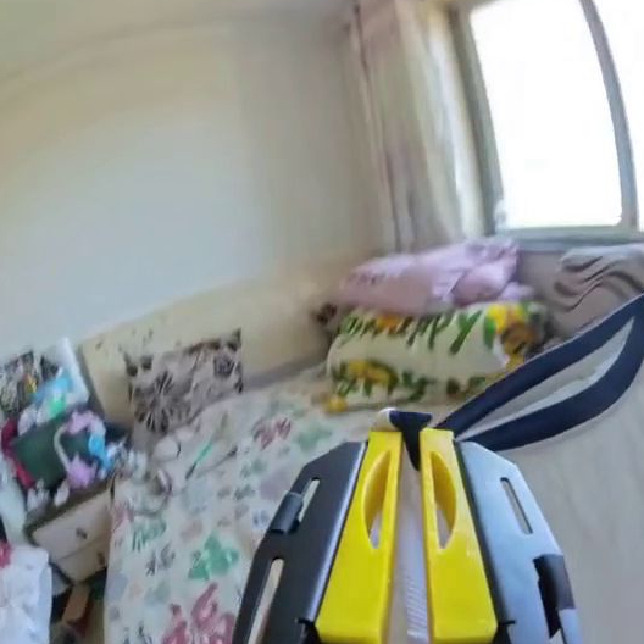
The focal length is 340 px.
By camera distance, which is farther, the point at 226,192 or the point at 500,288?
the point at 226,192

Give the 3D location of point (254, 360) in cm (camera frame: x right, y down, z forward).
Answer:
(-55.1, 29.1, 279.3)

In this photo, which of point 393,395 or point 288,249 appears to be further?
point 288,249

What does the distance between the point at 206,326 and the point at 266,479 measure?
61.21 inches

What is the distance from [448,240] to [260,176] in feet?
5.526

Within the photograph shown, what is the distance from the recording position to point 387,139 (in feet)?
8.814

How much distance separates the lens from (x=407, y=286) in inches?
76.40

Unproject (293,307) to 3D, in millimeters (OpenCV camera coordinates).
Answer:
(-243, -121, 2962)

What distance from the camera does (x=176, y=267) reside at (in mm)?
2780

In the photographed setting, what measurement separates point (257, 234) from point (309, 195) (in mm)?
581

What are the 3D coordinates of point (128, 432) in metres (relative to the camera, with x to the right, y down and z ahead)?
(-1.419, 0.672, 2.222)

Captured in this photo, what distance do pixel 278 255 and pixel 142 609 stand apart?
2687 millimetres

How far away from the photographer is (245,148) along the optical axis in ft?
9.526

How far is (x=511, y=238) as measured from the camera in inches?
84.99

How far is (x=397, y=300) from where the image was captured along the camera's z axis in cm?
202.8

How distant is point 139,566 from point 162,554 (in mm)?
122

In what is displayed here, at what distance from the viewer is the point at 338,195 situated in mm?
3222

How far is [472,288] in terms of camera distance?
5.670 ft

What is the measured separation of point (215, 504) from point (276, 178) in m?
2.618

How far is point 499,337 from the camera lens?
4.944ft

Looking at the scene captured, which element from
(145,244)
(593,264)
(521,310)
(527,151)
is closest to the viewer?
(593,264)

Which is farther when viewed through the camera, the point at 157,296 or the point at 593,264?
the point at 157,296

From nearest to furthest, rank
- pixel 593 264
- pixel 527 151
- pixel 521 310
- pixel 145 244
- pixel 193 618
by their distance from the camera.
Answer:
pixel 193 618 < pixel 593 264 < pixel 521 310 < pixel 527 151 < pixel 145 244
